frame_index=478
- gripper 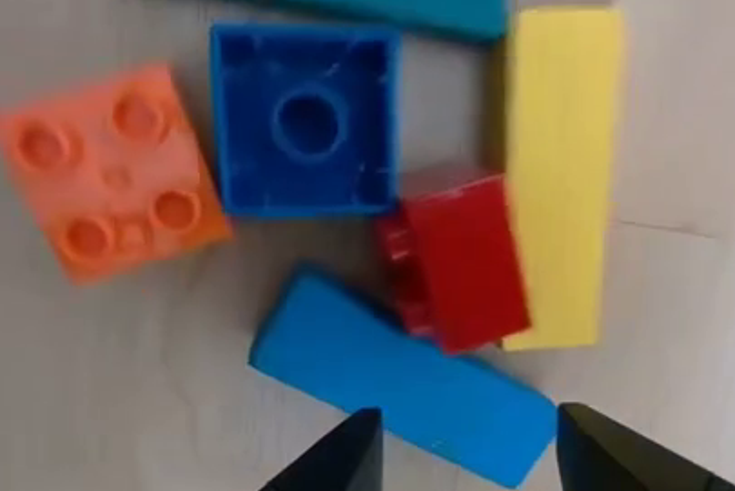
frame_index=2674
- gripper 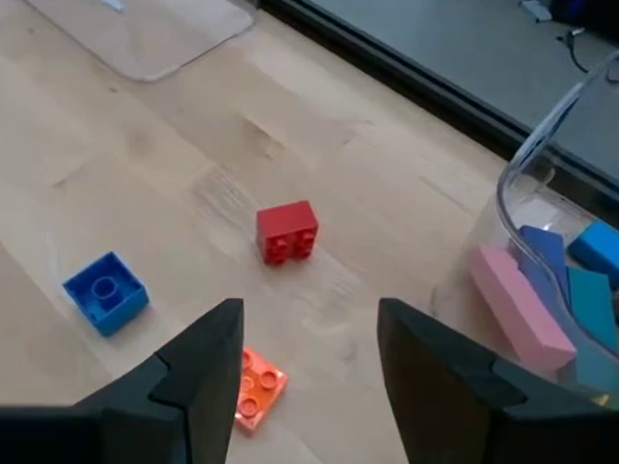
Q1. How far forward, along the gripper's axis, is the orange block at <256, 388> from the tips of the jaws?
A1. 8.4cm

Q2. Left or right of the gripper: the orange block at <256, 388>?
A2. left

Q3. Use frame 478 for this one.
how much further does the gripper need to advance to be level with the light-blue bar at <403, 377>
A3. 2.3cm

